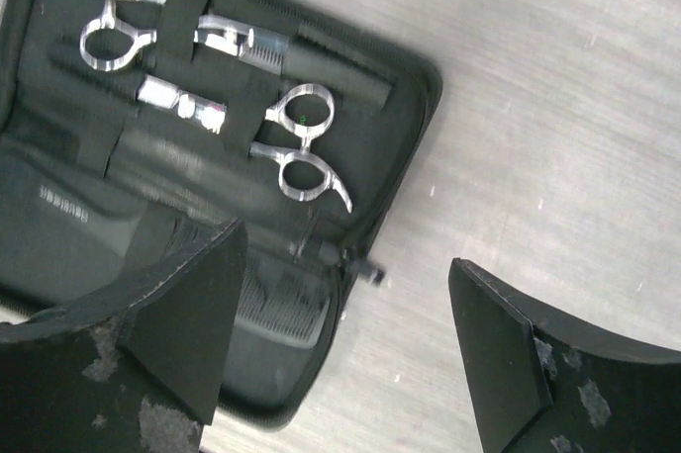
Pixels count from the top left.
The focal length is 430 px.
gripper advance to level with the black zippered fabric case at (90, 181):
3 in.
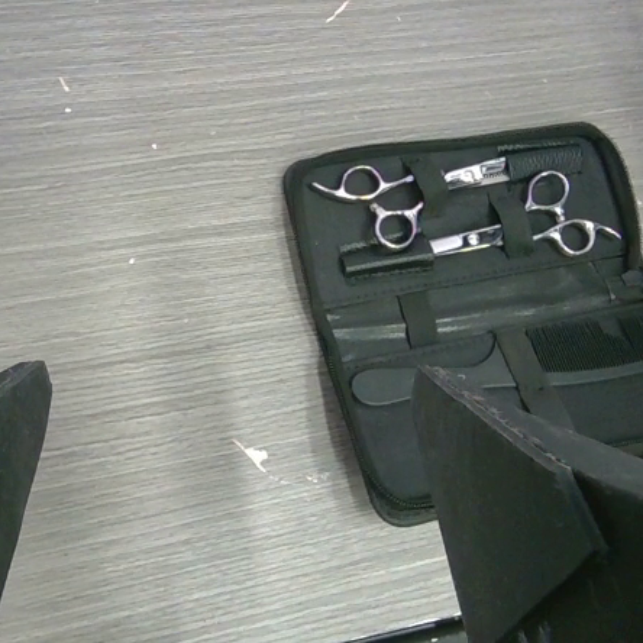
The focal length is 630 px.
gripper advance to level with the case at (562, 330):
5 in.
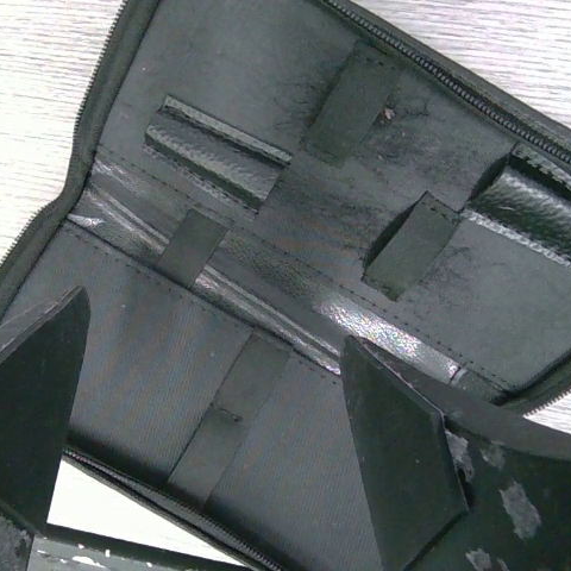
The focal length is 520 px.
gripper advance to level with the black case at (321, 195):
3 in.
